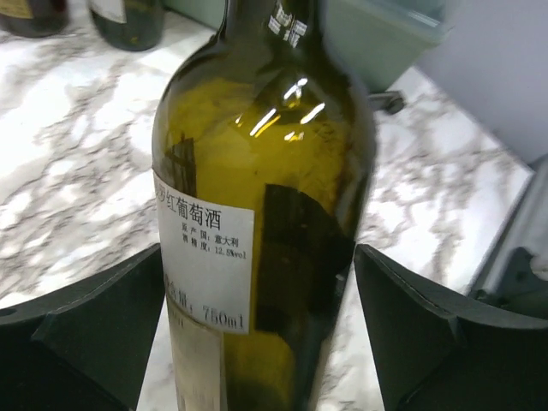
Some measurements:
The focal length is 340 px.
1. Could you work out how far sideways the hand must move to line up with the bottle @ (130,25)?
Left: 13.8 centimetres
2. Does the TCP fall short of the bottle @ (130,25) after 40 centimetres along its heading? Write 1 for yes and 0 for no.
0
